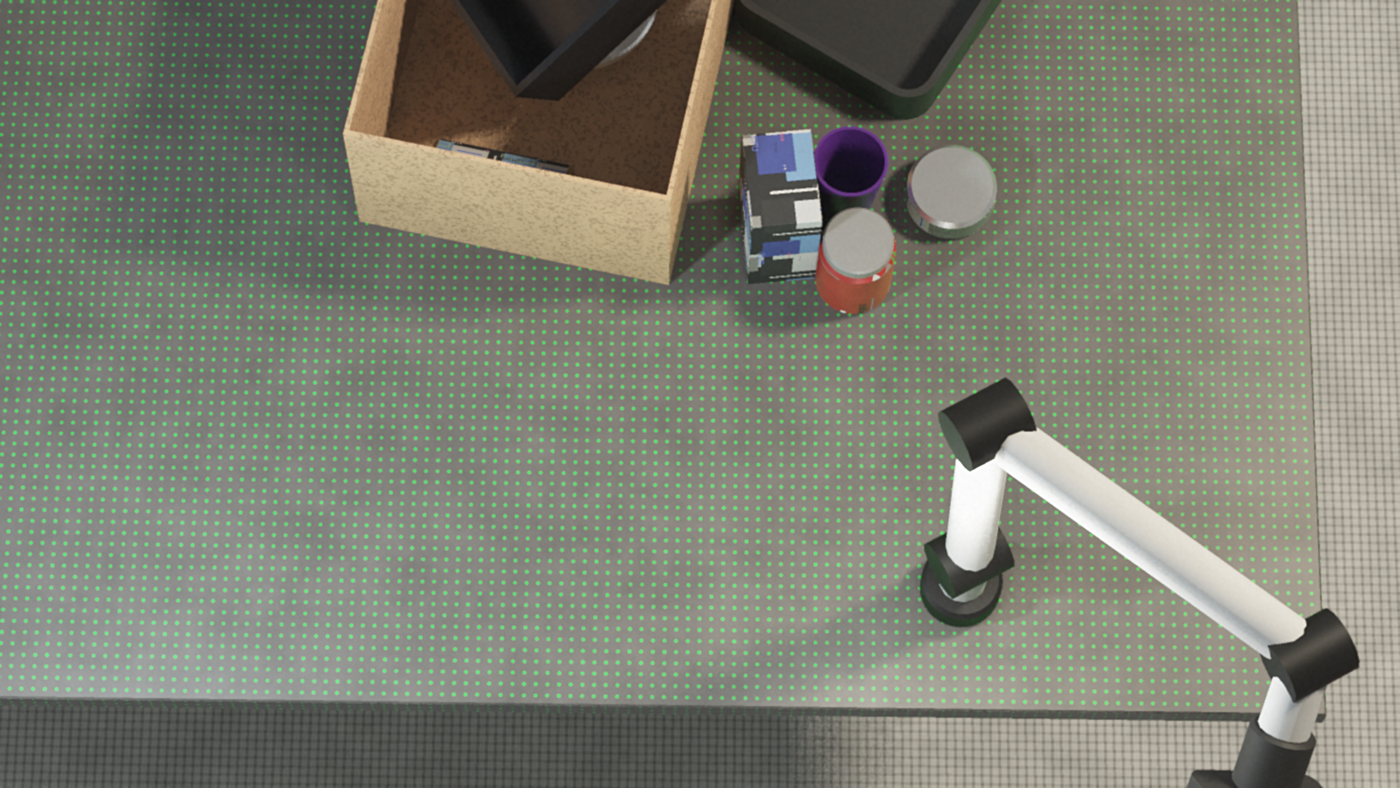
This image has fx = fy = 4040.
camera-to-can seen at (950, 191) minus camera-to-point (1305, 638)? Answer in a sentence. The can seen at (950, 191) is 0.52 metres farther back.
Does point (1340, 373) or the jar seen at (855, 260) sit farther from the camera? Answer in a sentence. Point (1340, 373) is the more distant one.
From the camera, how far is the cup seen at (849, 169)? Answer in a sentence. The camera is 3.82 metres from the cup seen at (849, 169).
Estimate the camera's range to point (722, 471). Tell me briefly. Maybe 3.75 metres.
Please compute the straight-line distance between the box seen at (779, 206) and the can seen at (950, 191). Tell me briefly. Around 0.21 metres.
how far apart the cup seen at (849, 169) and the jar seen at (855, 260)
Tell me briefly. ~0.15 metres
